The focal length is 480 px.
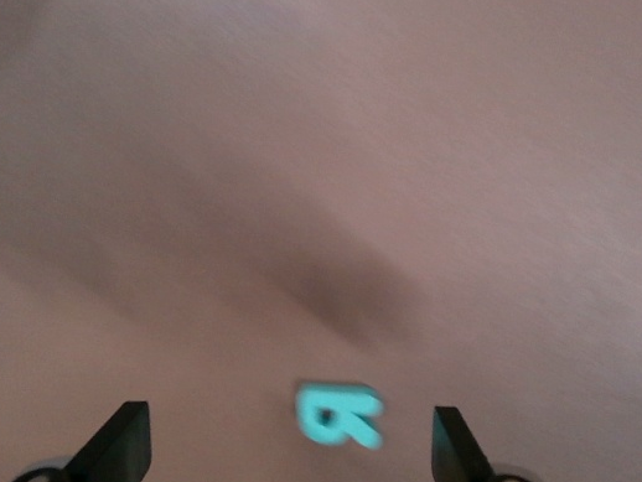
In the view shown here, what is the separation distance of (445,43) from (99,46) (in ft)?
0.459

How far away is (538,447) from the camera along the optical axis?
0.209 meters

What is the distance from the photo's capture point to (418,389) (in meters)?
0.210

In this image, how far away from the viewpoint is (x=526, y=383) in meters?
0.204

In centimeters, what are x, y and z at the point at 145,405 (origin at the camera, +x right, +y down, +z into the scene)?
(-5.4, 5.1, 14.8)

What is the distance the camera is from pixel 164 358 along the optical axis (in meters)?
0.222

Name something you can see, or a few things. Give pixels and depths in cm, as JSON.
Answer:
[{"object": "small teal letter", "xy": [340, 414], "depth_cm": 21.0}]

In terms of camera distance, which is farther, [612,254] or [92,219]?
[92,219]

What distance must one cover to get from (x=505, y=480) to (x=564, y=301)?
0.111 m

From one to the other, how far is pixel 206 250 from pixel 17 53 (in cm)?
11.5

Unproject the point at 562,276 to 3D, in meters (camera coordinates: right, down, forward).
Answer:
(0.098, 0.015, 0.194)

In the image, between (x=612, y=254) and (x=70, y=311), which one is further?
(x=70, y=311)

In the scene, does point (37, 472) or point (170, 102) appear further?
point (170, 102)

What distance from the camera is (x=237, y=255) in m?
0.208

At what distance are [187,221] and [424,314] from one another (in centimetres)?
10.9

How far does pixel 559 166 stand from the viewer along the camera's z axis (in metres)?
0.187

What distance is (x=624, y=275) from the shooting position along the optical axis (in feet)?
0.628

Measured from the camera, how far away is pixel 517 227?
0.193 m
